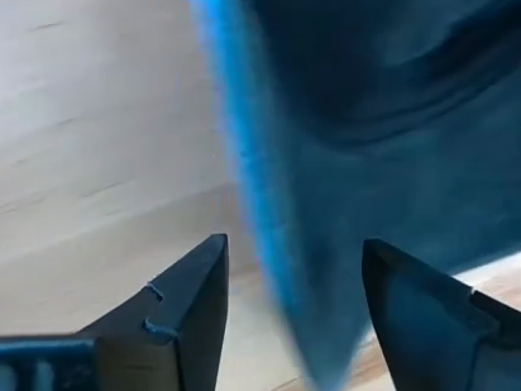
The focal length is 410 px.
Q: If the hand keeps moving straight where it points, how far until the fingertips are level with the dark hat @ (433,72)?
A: 8.1 cm
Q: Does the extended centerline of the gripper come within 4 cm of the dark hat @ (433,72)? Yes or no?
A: no
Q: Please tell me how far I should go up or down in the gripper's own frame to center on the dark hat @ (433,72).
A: 4.1 cm up
